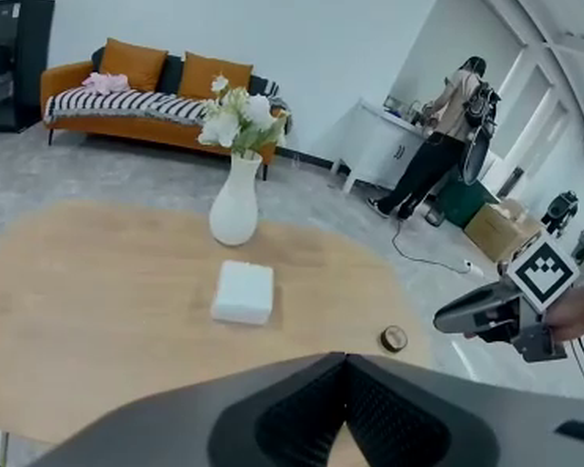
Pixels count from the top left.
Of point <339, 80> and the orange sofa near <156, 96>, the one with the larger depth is point <339, 80>.
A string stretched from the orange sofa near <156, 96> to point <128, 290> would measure 1.6m.
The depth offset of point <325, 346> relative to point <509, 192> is -2.7m.
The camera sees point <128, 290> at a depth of 0.4m.
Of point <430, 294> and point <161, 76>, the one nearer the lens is point <430, 294>.
